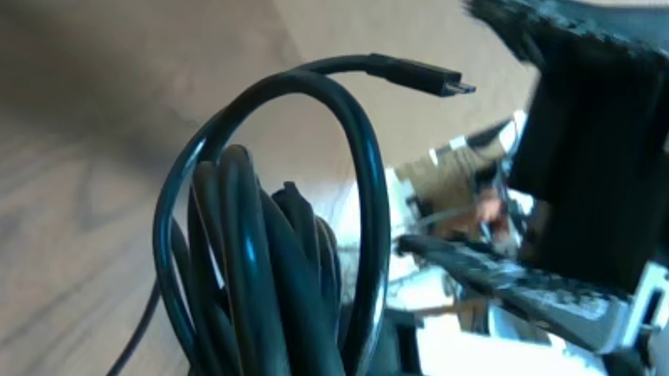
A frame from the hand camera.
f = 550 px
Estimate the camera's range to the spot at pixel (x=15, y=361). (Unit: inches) 12.3 in
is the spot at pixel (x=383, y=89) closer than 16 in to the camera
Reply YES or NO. NO
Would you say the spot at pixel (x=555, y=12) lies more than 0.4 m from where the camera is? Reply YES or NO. NO
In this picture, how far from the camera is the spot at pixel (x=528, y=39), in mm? 197 mm
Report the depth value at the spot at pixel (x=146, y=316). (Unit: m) 0.415 m
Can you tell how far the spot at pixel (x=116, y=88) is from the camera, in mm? 479 mm
